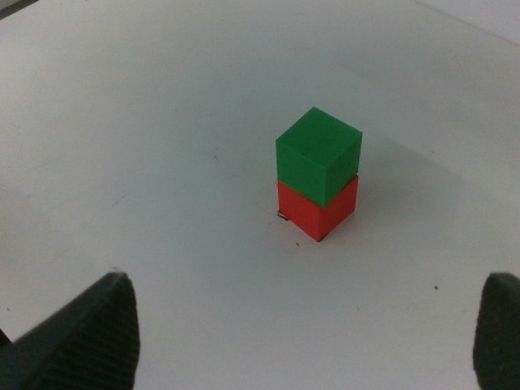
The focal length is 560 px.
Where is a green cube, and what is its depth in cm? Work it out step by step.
Position in the image: (319, 147)
Opposite edges: (295, 190), (339, 120)
Size in the image = sqrt((339 - 295)^2 + (190 - 120)^2) = 83 px
Physical size ≈ 6.7 cm
Distance from the camera = focal length * physical size / size in the image = 560 * 6.7 / 83 = 45.2 cm
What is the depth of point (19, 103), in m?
0.617
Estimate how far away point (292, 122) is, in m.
0.583
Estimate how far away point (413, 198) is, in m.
0.519
